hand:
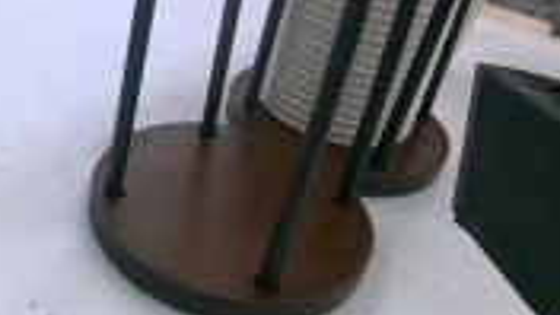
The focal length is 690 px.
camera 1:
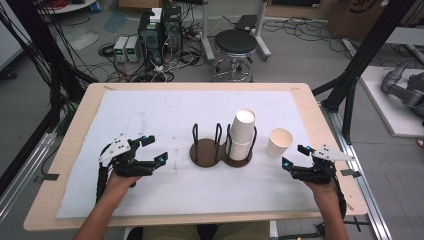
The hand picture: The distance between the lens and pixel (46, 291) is 220 millimeters.
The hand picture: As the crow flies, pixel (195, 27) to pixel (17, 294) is 255 millimeters.
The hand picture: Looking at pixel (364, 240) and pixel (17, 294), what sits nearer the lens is pixel (17, 294).
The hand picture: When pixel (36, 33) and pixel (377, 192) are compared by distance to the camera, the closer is pixel (377, 192).
